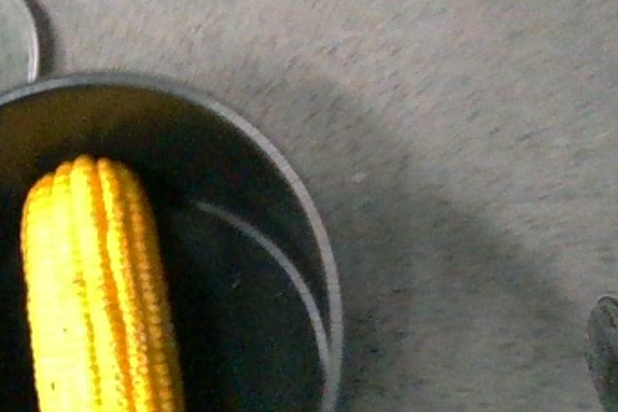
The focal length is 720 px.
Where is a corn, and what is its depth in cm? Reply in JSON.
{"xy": [111, 371], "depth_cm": 23.4}
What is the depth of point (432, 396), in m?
0.263
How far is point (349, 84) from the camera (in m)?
0.336
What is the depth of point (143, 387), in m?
0.235
